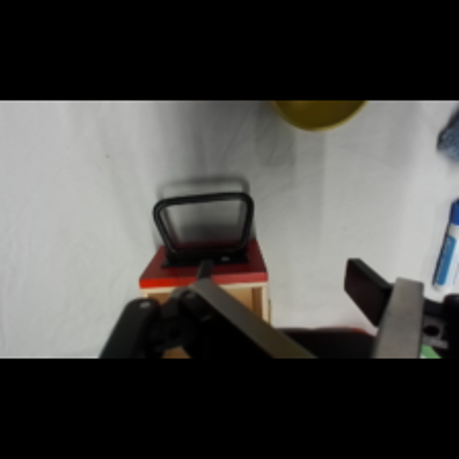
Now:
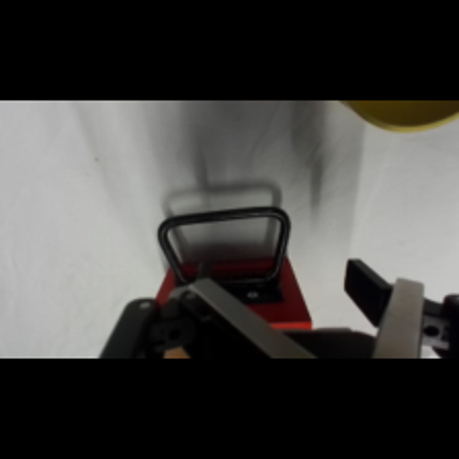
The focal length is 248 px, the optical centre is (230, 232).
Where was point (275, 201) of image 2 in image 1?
[244, 189]
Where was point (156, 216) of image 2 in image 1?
[151, 200]
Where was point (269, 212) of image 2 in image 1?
[240, 196]
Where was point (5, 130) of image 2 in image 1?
[38, 129]
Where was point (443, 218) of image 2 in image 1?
[371, 207]
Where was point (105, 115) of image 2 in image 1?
[117, 121]
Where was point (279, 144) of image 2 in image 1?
[246, 147]
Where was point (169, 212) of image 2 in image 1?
[161, 198]
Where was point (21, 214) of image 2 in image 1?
[41, 197]
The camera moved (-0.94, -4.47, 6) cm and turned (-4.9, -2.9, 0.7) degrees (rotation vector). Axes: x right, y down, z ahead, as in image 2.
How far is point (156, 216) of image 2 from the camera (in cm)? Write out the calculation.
Same point in image 1: (151, 200)
Lens distortion: small
Corrected for the turn = (151, 200) rotated by (4.9, 2.9, -0.7) degrees = (163, 180)
Parallax in y = 180 - 216 = -36 px
Pixels from centre = 180 - 232 = -52 px
Depth = (focal length * move down - pixels from centre * move ahead) / parallax = (248 * (-4.47) - (-52) * 6) / (-36) = (-1108.56 - (-312)) / (-36) = -796.56 / (-36) = 22.1 cm
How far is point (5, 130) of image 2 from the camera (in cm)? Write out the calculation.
Same point in image 1: (38, 129)
Lens distortion: small
Corrected for the turn = (38, 129) rotated by (4.9, 2.9, -0.7) degrees = (49, 110)
Parallax in x = 49 - 5 = 44 px
Pixels from centre = 49 - 230 = -181 px
Depth = (focal length * move right - pixels from centre * move ahead) / parallax = (248 * (-0.94) - (-181) * 6) / 44 = (-233.12 - (-1086)) / 44 = 852.88 / 44 = 19.4 cm
